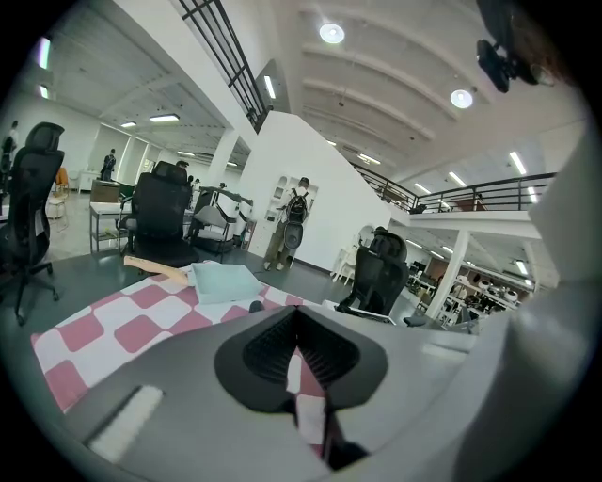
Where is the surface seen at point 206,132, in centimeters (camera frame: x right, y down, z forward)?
(-236.1, -278.9, 282.1)

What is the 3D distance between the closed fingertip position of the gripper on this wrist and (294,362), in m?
0.244

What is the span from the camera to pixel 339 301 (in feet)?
7.341

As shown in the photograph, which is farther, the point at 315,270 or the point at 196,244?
the point at 315,270

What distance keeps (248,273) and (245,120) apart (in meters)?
3.549

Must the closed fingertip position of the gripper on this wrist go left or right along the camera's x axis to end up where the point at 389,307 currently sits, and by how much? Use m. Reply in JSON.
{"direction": "right", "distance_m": 0.572}

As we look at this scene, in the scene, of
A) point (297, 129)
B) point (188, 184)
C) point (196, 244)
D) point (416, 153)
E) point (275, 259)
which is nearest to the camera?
point (188, 184)

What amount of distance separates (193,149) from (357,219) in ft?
20.171

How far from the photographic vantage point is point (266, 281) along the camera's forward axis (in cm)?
209.7

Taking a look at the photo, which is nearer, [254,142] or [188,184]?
[188,184]

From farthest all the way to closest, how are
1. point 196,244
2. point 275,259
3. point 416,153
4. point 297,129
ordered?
1. point 416,153
2. point 297,129
3. point 275,259
4. point 196,244

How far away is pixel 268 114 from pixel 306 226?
3207 mm

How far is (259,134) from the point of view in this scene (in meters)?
3.114

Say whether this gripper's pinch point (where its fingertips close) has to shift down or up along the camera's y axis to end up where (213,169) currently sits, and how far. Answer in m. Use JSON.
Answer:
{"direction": "up", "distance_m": 1.424}

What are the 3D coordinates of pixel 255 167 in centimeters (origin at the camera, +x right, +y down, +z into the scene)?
(-100.5, -174.4, 318.0)

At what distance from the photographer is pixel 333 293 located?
2486 millimetres

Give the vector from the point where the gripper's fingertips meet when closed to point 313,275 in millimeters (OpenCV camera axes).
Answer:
(366, 759, 2935)

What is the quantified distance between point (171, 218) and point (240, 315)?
4.424 ft

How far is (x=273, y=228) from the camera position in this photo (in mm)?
2925

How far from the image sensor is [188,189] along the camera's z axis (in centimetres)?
119.0

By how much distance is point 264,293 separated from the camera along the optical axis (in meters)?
0.466

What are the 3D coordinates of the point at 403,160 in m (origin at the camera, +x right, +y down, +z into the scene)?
(5.034, -3.694, 5.279)

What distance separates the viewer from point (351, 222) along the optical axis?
10.827 feet

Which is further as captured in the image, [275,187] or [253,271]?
[275,187]

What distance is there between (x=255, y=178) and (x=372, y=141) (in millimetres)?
5801

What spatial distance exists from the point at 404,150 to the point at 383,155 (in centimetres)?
113.9

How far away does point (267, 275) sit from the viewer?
7.476 ft
